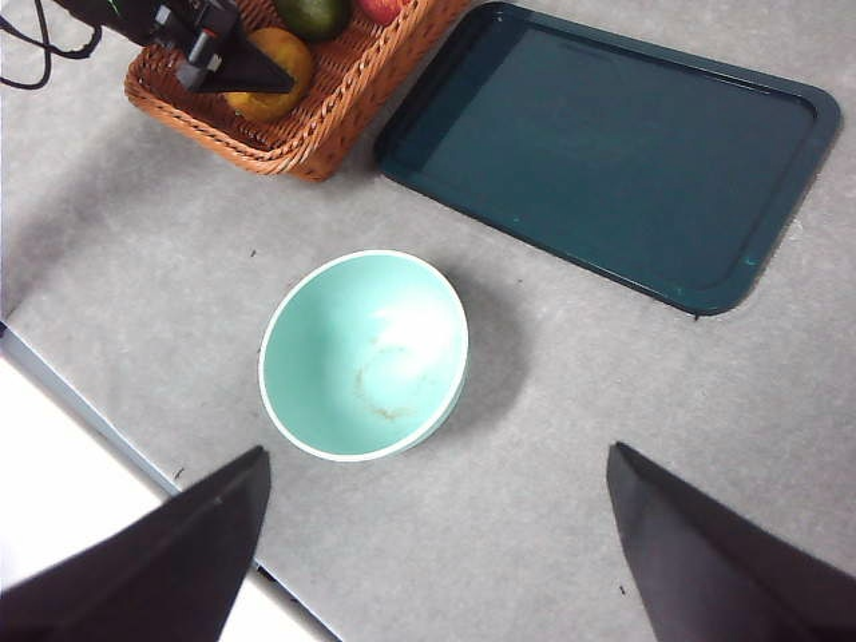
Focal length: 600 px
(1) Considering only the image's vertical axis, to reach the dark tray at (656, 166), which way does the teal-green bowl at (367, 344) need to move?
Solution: Up.
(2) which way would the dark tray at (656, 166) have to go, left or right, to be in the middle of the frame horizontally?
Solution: Left.
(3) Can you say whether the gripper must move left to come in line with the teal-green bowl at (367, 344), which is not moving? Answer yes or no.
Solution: Yes.
